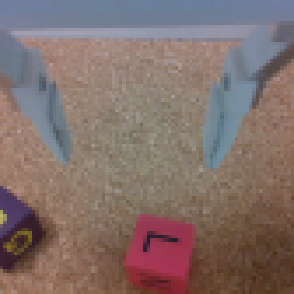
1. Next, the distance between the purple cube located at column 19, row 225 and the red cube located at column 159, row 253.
88 mm.
